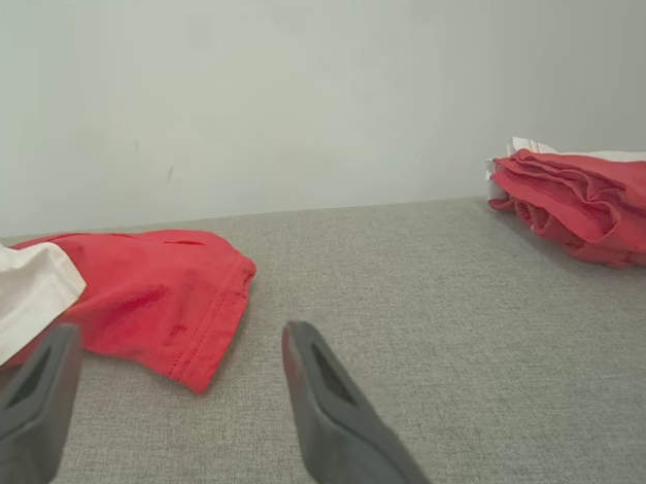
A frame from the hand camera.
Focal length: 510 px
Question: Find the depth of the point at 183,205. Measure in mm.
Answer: 601 mm

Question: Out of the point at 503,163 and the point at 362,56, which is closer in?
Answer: The point at 503,163

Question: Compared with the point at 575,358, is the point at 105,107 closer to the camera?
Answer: Nope

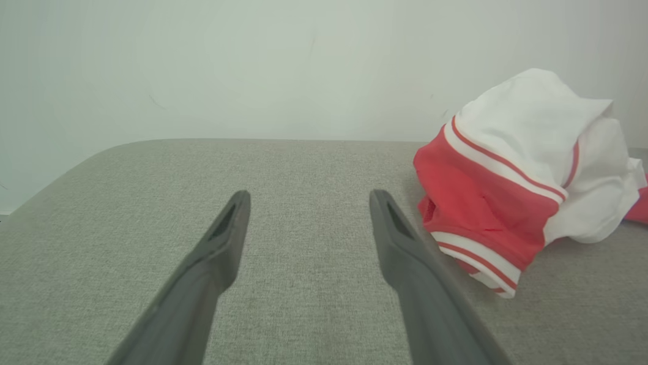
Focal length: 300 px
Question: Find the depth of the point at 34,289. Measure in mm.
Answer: 205 mm

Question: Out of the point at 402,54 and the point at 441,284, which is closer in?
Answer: The point at 441,284

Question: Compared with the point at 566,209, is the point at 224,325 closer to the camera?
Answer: Yep

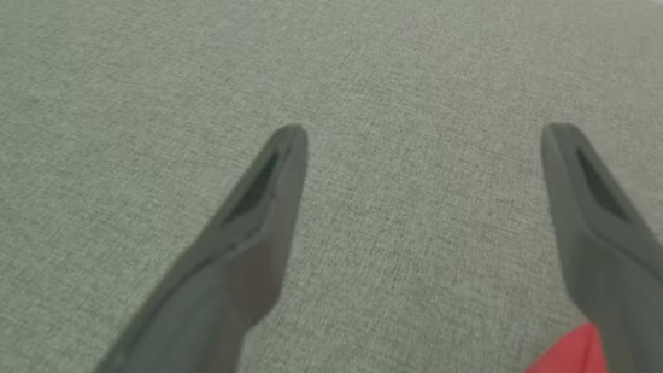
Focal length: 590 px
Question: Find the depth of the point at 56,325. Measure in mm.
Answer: 189 mm

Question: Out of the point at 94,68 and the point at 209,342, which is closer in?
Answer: The point at 209,342

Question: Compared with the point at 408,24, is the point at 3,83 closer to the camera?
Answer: Yep

